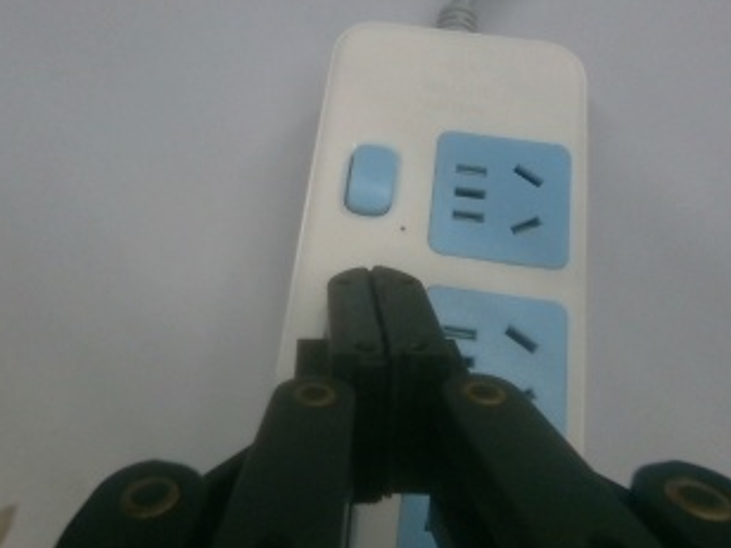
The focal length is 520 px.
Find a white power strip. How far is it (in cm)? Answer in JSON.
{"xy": [449, 183], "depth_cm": 13.1}
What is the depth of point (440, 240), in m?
0.127
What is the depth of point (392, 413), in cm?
7.7
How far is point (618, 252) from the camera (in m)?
0.158
